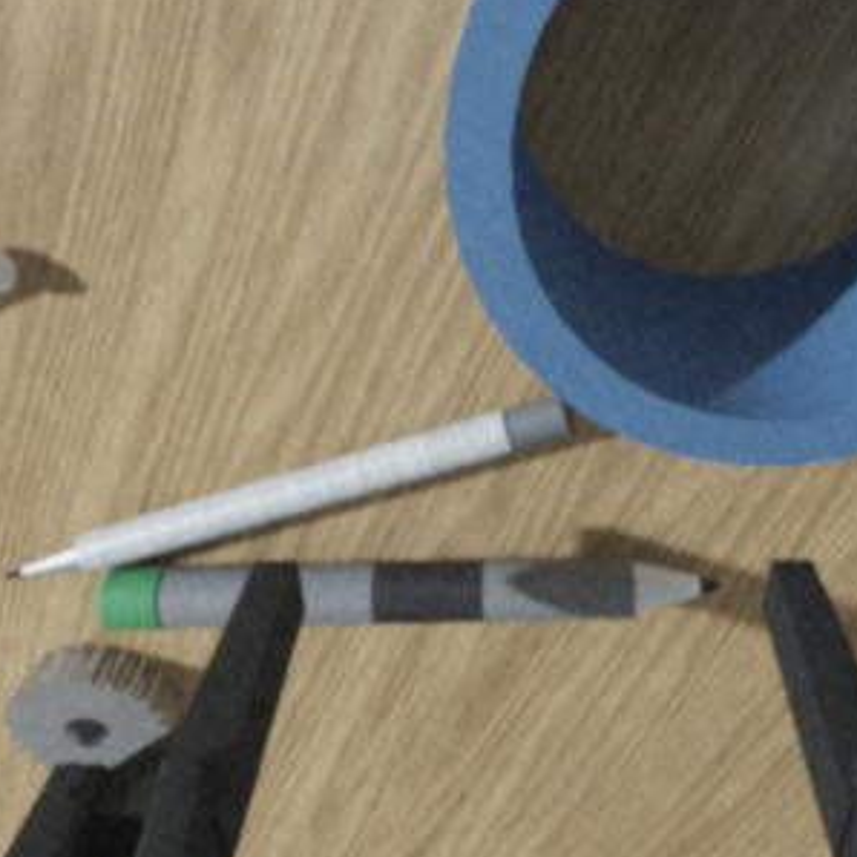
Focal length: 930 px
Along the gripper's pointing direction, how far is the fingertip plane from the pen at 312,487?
~2.7 cm

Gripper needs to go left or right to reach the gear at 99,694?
left

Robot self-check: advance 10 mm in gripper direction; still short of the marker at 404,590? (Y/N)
Y

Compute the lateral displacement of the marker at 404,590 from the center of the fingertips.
left: 2.8 cm

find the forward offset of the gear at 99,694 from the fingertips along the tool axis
~2.4 cm

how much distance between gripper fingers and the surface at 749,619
~7.8 cm

